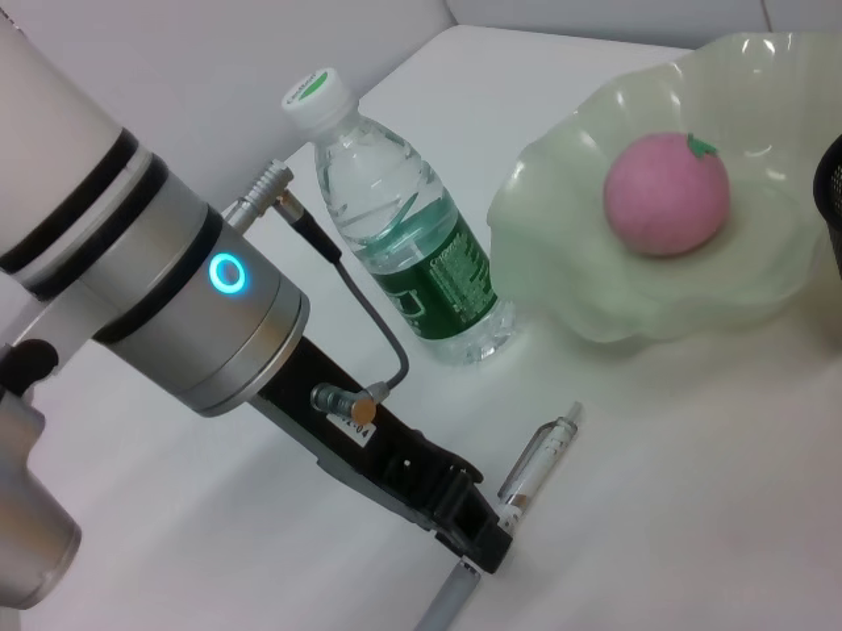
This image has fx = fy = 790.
Input: What is the depth value of the pale green wavy fruit plate at (579, 251)?
Output: 46.0 cm.
Input: Could a parallel gripper set to 2.5 cm close around the pink peach at (667, 193)?
Output: No.
Input: What's the depth of the green label at (442, 285) in this frame?
Output: 41.6 cm.
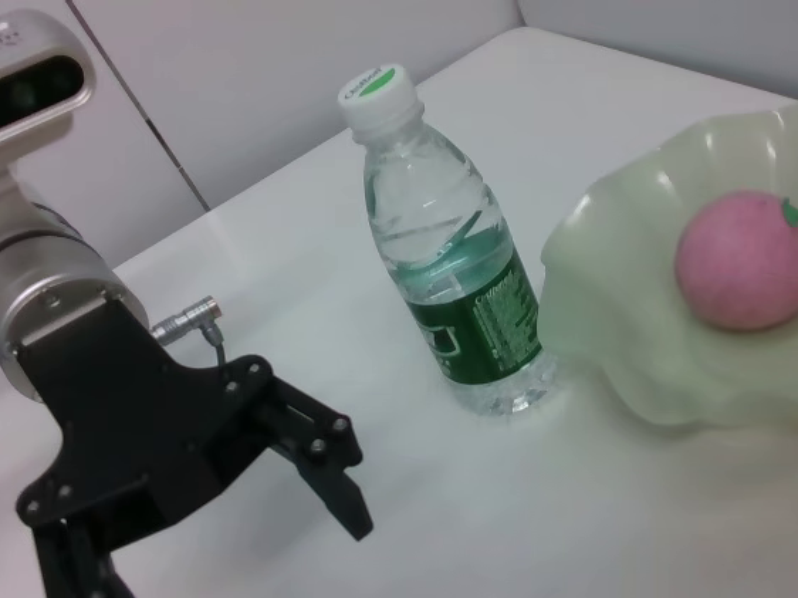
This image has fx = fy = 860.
Input: What is the depth value of the peach at (749, 263)?
Output: 38.0 cm.
Input: Could a parallel gripper set to 4 cm close around the bottle at (456, 284)?
Output: No.
Input: What's the depth of the bottle at (456, 284) in this frame?
Output: 38.3 cm.
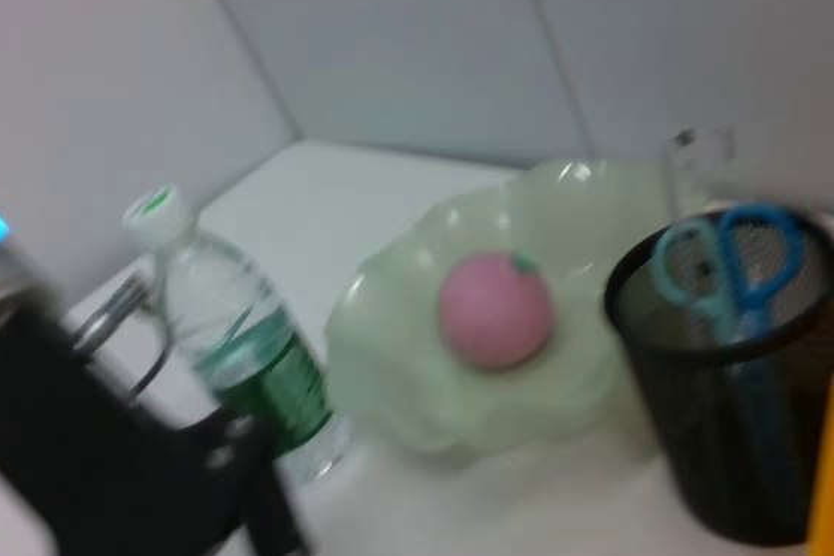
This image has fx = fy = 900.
Input: What is the depth value of the pink peach at (493, 310)?
Output: 47.4 cm.
Input: What's the depth of the pale green fruit plate at (395, 357) in this frame?
Output: 52.4 cm.
